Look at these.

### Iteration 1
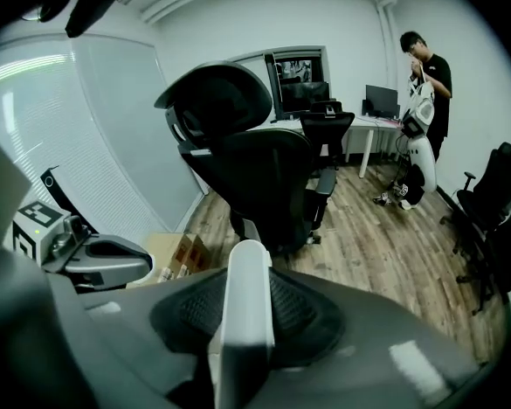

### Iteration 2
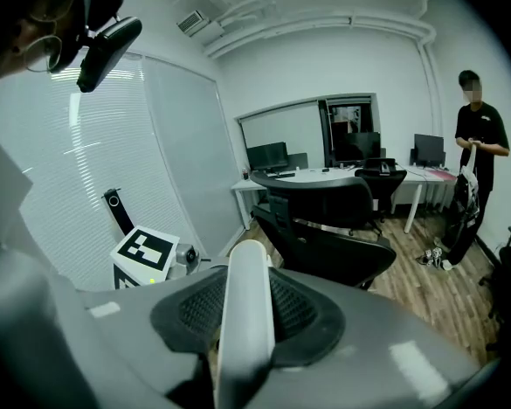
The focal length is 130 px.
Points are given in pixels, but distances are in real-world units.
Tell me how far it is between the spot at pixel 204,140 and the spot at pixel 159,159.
65.3 centimetres.

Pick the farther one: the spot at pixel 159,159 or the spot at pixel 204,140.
The spot at pixel 204,140.

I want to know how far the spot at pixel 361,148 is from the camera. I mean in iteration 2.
139.2 centimetres.

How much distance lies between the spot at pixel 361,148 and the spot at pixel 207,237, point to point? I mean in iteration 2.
220.6 centimetres.

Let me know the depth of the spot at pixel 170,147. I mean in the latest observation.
99.1 centimetres.

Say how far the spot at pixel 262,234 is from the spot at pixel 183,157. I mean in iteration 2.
149.6 centimetres.

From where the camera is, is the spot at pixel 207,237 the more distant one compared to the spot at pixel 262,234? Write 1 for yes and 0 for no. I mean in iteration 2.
0

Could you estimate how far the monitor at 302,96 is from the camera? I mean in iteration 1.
137.0 centimetres.

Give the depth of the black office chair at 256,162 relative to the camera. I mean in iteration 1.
31.3 centimetres.

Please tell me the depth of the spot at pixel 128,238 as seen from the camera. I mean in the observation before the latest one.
80.5 centimetres.

